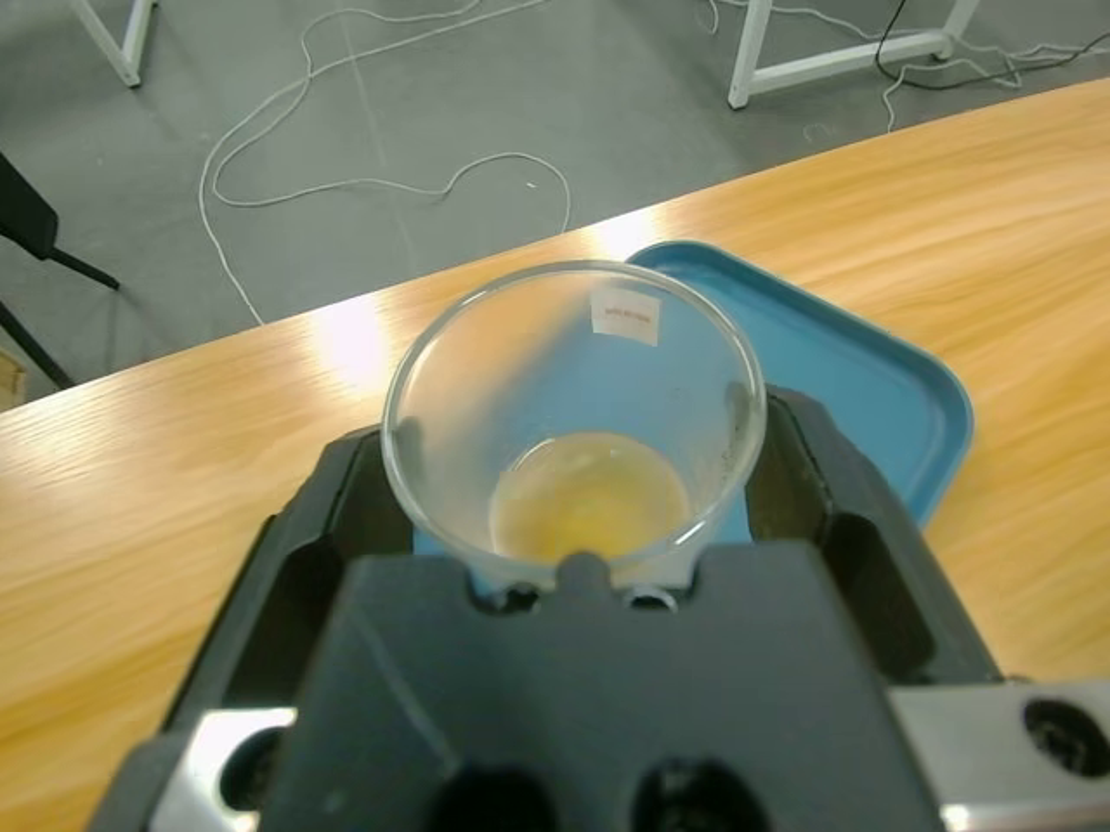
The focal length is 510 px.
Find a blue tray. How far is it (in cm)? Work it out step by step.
Location: (892, 397)
Edges: (714, 248), (958, 467)
Apparent size = √((958 - 714)² + (467 - 248)²) = 328 px
Real size ≈ 14.5 cm
Distance from the camera = focal length · real size / apparent size = 510 · 14.5 / 328 = 22.5 cm
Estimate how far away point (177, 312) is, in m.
1.215
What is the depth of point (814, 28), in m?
1.556
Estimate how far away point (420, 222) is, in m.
1.300
